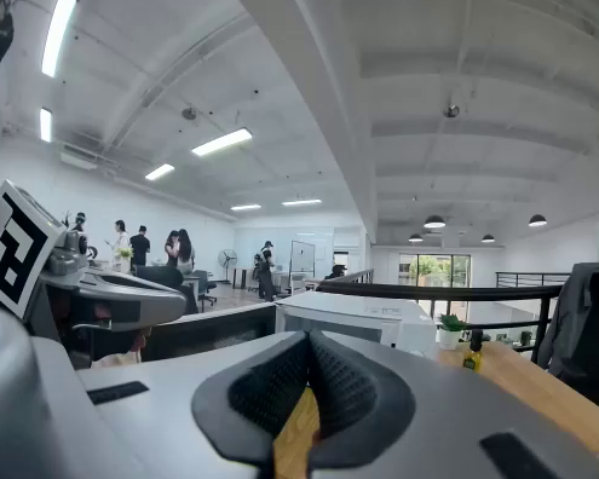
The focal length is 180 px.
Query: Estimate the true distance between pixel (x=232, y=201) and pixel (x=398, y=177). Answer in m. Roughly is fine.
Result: roughly 6.3 meters
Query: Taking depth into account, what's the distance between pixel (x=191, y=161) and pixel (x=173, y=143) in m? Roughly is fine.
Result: 0.9 meters
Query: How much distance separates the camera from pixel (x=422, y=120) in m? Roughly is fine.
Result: 2.8 meters, roughly.
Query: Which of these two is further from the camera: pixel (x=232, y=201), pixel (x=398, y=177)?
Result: Pixel (x=232, y=201), it's more distant.
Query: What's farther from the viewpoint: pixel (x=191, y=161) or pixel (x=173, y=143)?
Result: Pixel (x=191, y=161) is further away.
